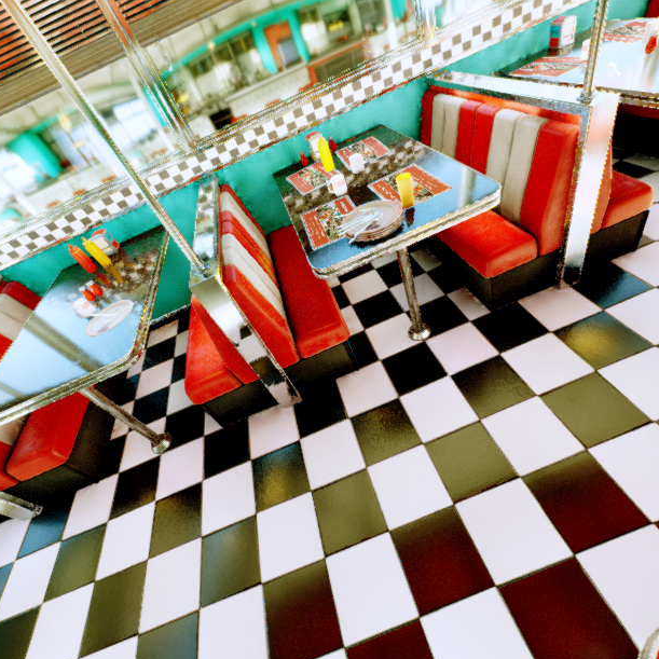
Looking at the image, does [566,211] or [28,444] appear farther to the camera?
[28,444]

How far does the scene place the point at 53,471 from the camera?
2257 millimetres

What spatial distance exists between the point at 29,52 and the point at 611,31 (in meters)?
4.05

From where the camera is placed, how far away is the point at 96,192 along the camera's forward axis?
2748mm

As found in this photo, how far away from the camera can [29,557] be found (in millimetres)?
2184

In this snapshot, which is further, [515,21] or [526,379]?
[515,21]

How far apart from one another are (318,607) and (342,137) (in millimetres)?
3181

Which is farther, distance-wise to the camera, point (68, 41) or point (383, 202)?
point (68, 41)

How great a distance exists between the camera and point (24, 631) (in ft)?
6.12

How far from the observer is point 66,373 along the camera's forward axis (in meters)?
1.80

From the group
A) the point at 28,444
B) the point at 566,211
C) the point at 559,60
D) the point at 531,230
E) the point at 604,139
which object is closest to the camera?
the point at 604,139

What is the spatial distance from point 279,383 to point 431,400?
93cm

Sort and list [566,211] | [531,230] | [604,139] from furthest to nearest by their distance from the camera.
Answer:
[531,230] → [566,211] → [604,139]

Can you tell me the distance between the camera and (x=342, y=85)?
2679 mm

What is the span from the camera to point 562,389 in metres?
1.82

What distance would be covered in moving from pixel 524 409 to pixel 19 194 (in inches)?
149

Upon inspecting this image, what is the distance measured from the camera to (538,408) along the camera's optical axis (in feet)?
5.90

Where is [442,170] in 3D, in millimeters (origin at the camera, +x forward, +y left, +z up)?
(1988, -649, 906)

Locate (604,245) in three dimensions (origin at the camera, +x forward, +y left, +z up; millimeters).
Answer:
(2206, -1758, 537)

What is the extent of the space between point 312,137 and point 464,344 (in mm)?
1910

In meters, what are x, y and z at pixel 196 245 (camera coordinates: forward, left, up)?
(1.94, 0.74, 0.47)

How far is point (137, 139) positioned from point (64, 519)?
2.74 metres

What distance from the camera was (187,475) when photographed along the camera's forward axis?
87.7 inches
